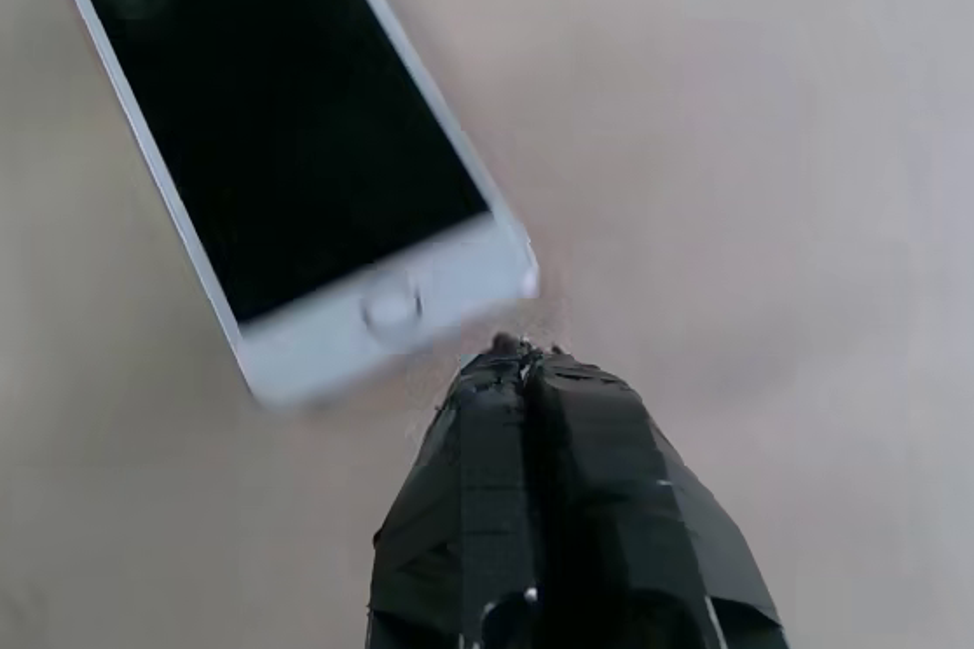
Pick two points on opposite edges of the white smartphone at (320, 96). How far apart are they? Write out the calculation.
Real span: about 5.7 cm
Opposite edges: (152, 173), (414, 54)
Span in pixels = sqrt((414 - 152)^2 + (173 - 54)^2) = 288 px
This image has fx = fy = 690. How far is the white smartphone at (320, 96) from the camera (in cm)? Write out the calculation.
Distance = focal length * real span / span in pixels = 690 * 5.7 / 288 = 13.7 cm
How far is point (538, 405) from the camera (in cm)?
7.7
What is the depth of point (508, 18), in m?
0.14
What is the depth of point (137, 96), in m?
0.14
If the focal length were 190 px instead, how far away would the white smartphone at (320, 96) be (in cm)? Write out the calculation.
Distance = focal length * real span / span in pixels = 190 * 5.7 / 288 = 3.8 cm
